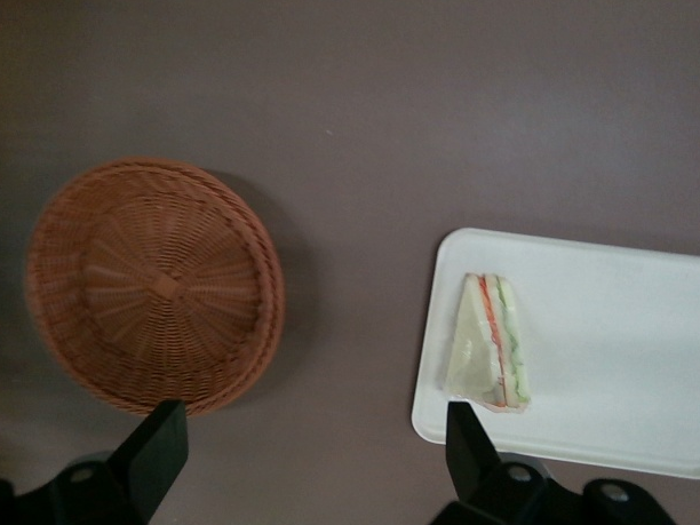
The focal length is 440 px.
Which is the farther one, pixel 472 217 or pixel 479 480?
pixel 472 217

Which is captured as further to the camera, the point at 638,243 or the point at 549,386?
the point at 549,386

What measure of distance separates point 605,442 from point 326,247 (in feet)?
1.344

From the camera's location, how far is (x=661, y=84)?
0.458m

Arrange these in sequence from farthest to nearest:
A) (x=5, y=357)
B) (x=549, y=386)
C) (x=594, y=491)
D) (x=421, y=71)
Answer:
1. (x=5, y=357)
2. (x=549, y=386)
3. (x=421, y=71)
4. (x=594, y=491)

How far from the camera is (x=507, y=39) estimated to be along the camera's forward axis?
0.462 metres

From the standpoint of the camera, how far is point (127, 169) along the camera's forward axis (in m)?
0.460

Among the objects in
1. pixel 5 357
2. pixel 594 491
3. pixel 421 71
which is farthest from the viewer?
pixel 5 357

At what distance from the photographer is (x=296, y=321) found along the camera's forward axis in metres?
0.532

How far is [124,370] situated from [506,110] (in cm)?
53.0

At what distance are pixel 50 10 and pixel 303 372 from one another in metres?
0.495

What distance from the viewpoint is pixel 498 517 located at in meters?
0.084

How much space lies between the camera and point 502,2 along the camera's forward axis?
45.6cm

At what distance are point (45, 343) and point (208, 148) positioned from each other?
1.079 feet

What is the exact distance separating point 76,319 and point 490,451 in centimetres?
54.8

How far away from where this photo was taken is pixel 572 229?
49.1 cm

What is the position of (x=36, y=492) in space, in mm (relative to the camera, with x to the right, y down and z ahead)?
(-76, 56, 107)

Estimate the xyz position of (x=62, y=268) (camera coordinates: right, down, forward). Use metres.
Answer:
(-0.332, 0.007, 0.511)

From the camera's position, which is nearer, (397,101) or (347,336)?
(397,101)

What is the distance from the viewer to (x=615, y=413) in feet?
1.713

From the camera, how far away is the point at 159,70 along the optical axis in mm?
492

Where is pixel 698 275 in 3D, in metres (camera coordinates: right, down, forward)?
(0.389, 0.014, 0.489)

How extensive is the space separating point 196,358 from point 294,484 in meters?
0.209
